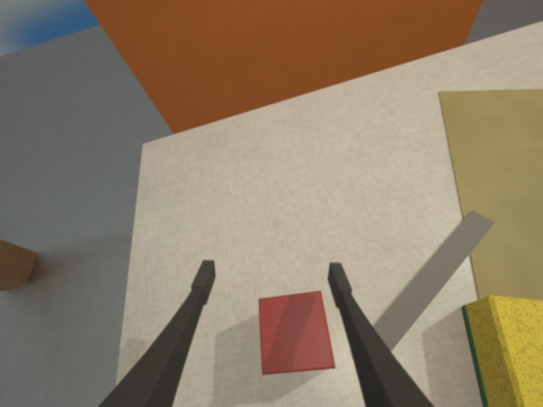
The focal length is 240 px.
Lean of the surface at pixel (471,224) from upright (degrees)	90
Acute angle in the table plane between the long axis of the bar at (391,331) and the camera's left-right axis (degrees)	41
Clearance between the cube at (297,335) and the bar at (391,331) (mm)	16
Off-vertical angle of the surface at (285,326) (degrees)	90
